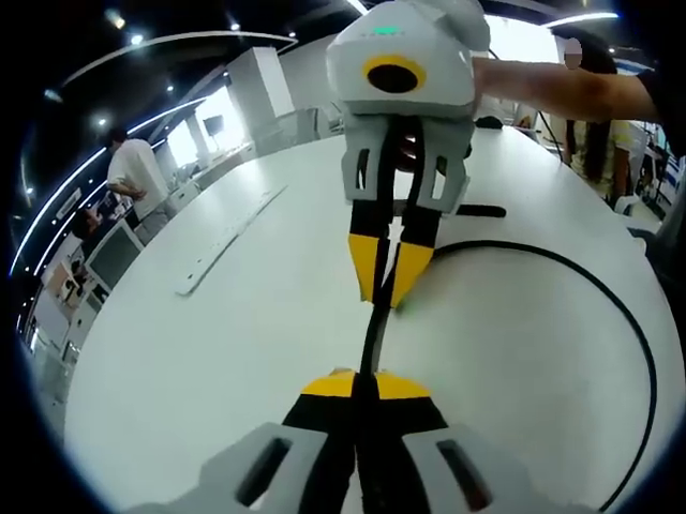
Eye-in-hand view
Straight-line distance, the spot at pixel (x=285, y=93) to the small black bar seen at (x=478, y=211) in inches? about 165.3 inches
Straight-line distance, the flat pale strip seen at (x=229, y=238) to the spot at pixel (x=429, y=77) in inches? about 12.8 inches
Straight-line distance, the spot at pixel (x=345, y=208) to the spot at pixel (x=478, y=339) in inches? about 8.5 inches
Straight-line distance, the spot at pixel (x=438, y=208) to the spot at pixel (x=253, y=88) in inches? about 162.9 inches
